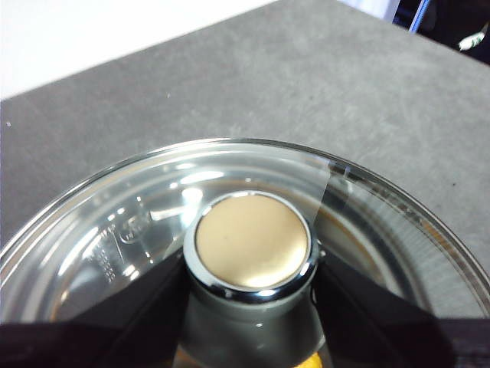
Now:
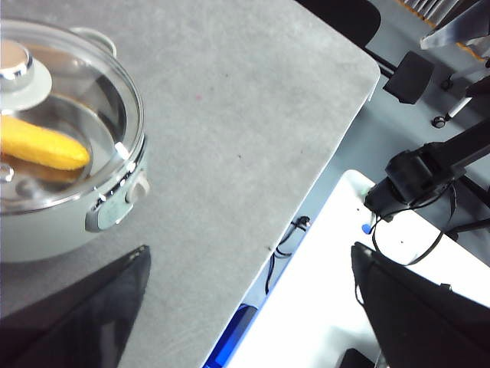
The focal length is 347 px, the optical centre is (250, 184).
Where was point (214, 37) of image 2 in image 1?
[424, 133]
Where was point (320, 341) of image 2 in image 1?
out of view
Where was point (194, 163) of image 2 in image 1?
hidden
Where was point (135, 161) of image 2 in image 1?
out of view
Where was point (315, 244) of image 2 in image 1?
out of view
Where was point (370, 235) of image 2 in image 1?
out of view
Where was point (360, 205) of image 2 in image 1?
out of view
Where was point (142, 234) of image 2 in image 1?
out of view
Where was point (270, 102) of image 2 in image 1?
out of view
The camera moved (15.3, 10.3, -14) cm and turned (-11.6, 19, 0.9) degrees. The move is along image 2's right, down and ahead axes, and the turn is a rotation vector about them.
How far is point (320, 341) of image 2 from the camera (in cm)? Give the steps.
In image 1: out of view, so can't triangulate
Depth by eye: about 47.8 cm
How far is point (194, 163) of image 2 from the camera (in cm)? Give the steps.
In image 1: hidden, so can't triangulate
Depth by eye: about 54.4 cm
